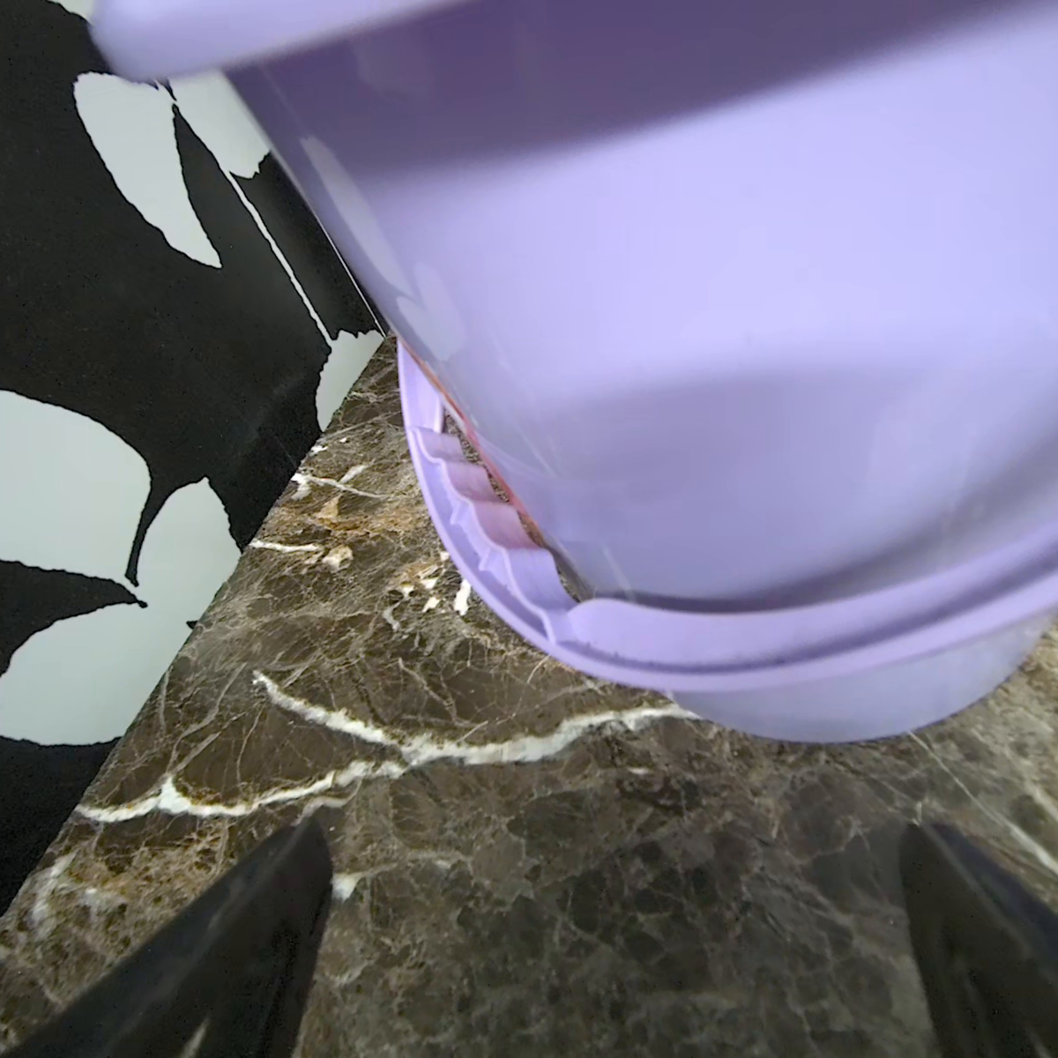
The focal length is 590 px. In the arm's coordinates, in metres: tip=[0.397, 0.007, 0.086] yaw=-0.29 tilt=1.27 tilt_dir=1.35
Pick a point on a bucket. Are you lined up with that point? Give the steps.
Bucket: pixel (828, 288)
Spot straight below the gripper: (682, 954)
Offset right in the image ≈ 0.039 m
Offset up in the image ≈ 0.023 m
Image right, in the arm's axes = (cos(yaw), sin(yaw)) = (cos(-0.29), sin(-0.29)) = (0.958, -0.286)
Image up, in the arm's axes = (-sin(yaw), cos(yaw)) = (0.286, 0.958)
Move = offset right × image right + offset up × image up = 0.039 × (0.958, -0.286) + 0.023 × (0.286, 0.958) = (0.044, 0.011) m
Goal = tip + move = (0.397, 0.007) + (0.044, 0.011) = (0.441, 0.018) m
Distance to move = √(0.044² + 0.011²) = 0.045 m
Lined up (within 0.02 m)? 0.045 ≥ 0.02, so no
